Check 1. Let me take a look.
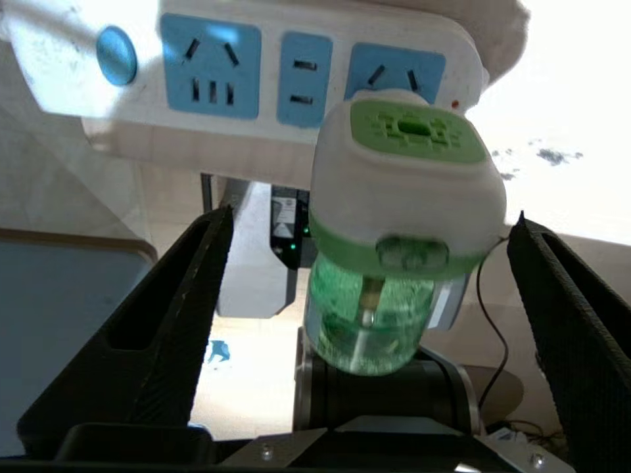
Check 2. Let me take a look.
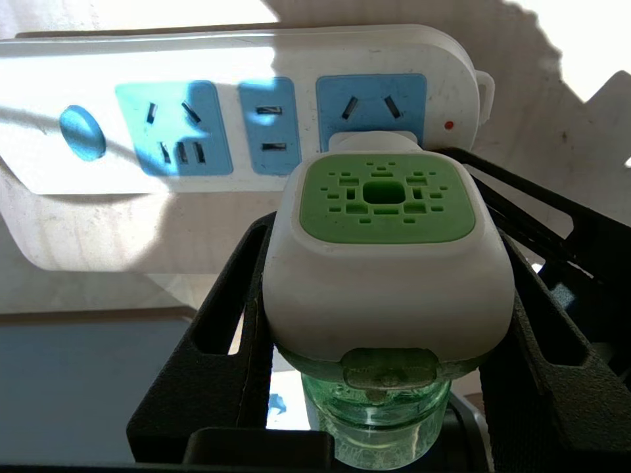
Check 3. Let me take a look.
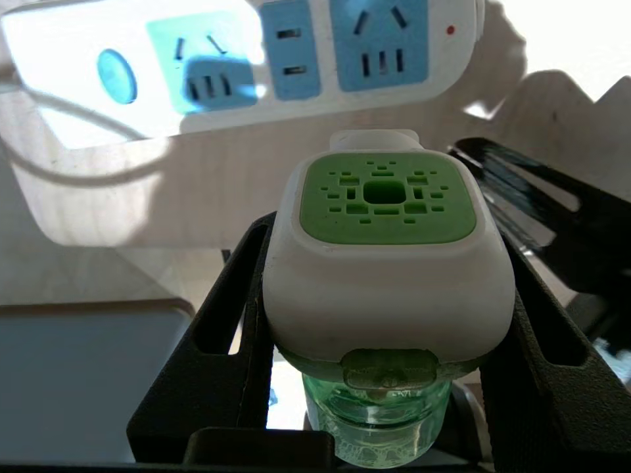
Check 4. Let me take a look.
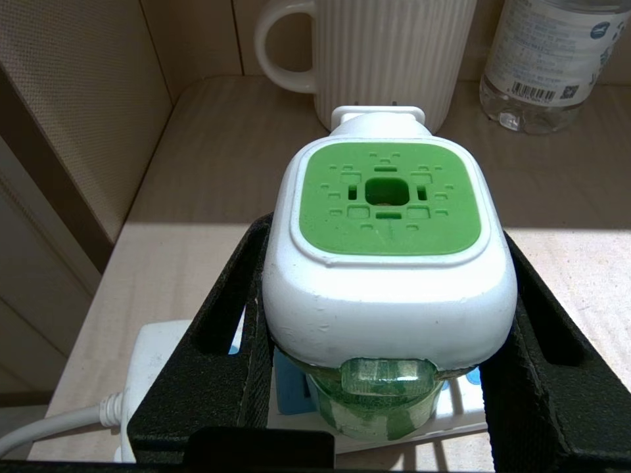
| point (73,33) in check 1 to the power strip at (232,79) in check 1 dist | 0.05 metres |
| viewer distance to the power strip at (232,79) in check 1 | 0.15 metres |
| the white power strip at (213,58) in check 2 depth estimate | 0.15 metres |
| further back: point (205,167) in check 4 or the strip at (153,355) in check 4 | point (205,167) in check 4 |
